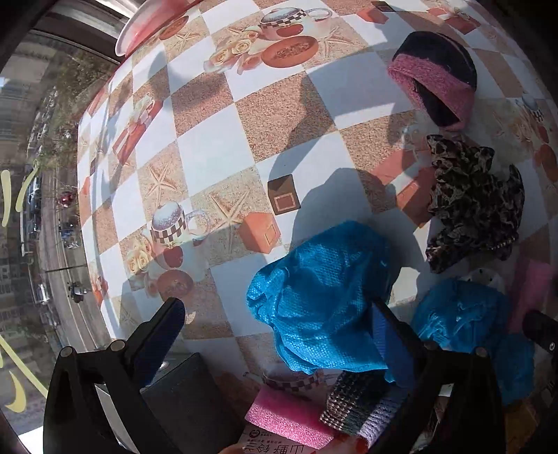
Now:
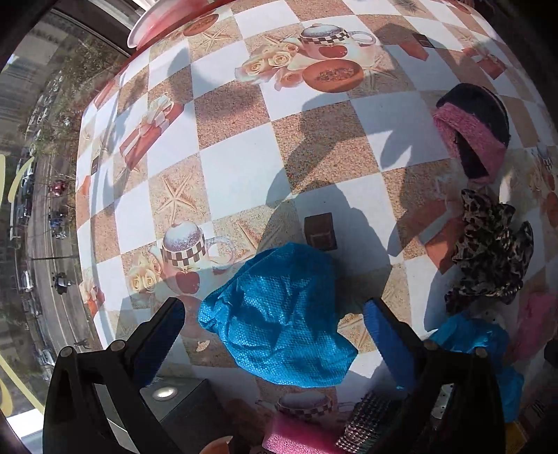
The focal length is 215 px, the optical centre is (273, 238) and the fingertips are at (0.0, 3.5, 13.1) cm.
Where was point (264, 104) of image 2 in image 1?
[228, 88]
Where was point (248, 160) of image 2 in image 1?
[216, 139]
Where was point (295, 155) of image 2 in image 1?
[256, 128]
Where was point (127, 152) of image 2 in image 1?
[118, 150]
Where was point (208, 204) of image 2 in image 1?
[186, 183]
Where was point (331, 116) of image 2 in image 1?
[287, 88]
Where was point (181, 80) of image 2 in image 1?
[159, 80]
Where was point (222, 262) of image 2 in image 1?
[200, 233]
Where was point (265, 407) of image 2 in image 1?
[253, 380]
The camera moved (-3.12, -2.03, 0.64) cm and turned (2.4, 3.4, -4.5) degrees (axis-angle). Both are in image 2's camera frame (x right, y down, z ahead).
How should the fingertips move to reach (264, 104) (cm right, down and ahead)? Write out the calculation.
Match in image 1: (228, 88)
Lens distortion: too large to triangulate
Depth ≈ 15.0 cm
Right of the camera ≈ -0.8 cm
Down from the camera ≈ -10.9 cm
From the fingertips = (right, down, depth) − fingertips = (-0.8, -10.9, 15.0) − (0.0, 3.5, 13.1) = (-0.8, -14.4, 1.9) cm
Between the fingers? no
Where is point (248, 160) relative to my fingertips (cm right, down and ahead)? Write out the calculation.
Match in image 1: (216, 139)
Lens distortion: too large to triangulate
Depth ≈ 15.4 cm
Right of the camera ≈ -1.9 cm
Down from the camera ≈ -5.9 cm
From the fingertips = (right, down, depth) − fingertips = (-1.9, -5.9, 15.4) − (0.0, 3.5, 13.1) = (-1.9, -9.4, 2.3) cm
Between the fingers? no
